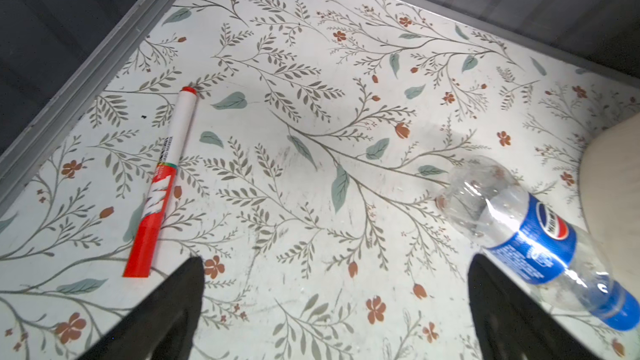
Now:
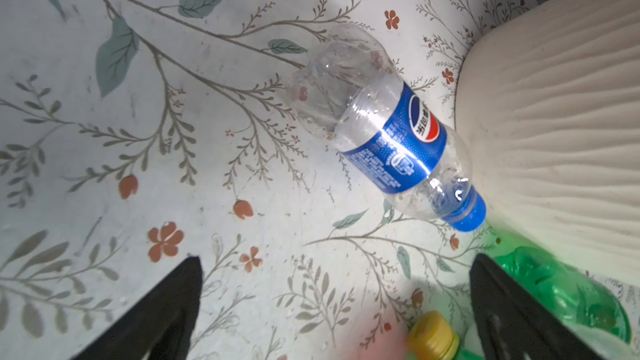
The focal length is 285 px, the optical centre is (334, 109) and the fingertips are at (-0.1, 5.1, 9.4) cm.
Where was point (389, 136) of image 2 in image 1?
[525, 235]
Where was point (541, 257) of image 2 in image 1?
out of view
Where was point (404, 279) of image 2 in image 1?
out of view
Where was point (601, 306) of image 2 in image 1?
out of view
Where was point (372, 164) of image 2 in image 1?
[515, 258]
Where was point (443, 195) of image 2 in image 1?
[585, 287]
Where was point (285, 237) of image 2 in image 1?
[452, 318]
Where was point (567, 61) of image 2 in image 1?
out of view
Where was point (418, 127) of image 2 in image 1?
[548, 227]
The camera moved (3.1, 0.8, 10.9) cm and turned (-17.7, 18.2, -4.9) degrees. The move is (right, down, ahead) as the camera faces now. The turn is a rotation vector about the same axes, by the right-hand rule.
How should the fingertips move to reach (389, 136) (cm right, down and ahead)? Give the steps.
Same point in image 1: (525, 235)
Lens distortion: small, but non-square pixels can throw off triangulation
Estimated depth ≈ 15.4 cm
Right of the camera = (x − centre x) × depth / focal length = (389 − 334) × 15.4 / 285 = 3.0 cm
Down from the camera = (y − centre y) × depth / focal length = (136 − 109) × 15.4 / 285 = 1.5 cm
From the fingertips = (right, down, depth) − fingertips = (3.0, 1.5, 15.4) − (-0.1, 5.1, 9.4) = (3.1, -3.6, 6.0) cm
Between the fingers? no
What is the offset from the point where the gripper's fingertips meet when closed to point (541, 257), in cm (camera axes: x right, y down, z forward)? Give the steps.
Same point in image 1: out of view, so can't triangulate
Estimated depth ≈ 22.3 cm
Right of the camera ≈ 16.2 cm
Down from the camera ≈ 10.8 cm
From the fingertips = (right, down, depth) − fingertips = (16.2, 10.8, 22.3) − (-0.1, 5.1, 9.4) = (16.3, 5.7, 12.9) cm
Between the fingers? no
